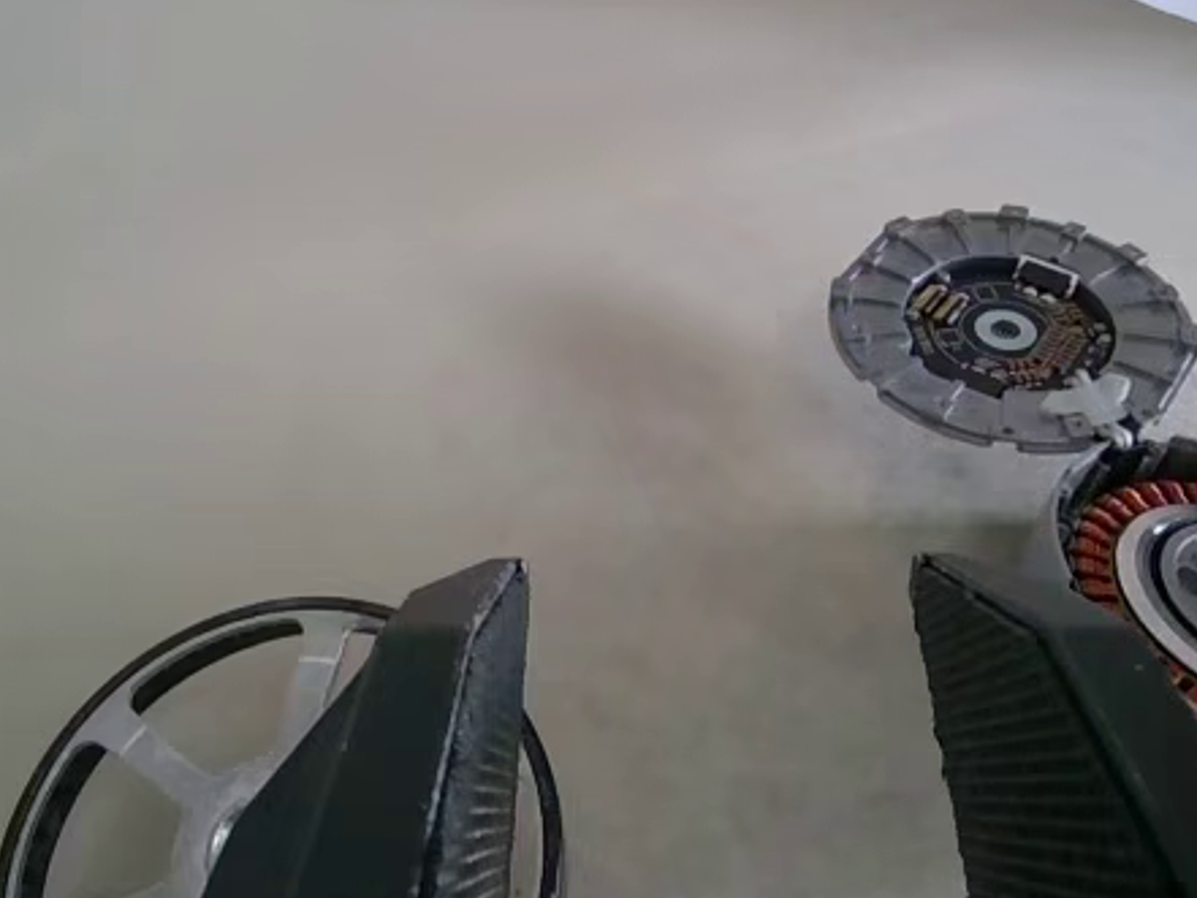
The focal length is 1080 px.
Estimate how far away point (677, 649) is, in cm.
22.0
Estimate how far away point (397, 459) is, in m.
0.249
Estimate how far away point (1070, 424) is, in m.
0.245
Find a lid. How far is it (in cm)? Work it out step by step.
Position in the image: (1002, 326)
Edges: (841, 276), (1183, 384)
Size in pixels = sqrt((1183 - 841)^2 + (384 - 276)^2) = 359 px
Physical size: about 8.7 cm
Depth = focal length * physical size / size in pixels = 1080 * 8.7 / 359 = 26.2 cm
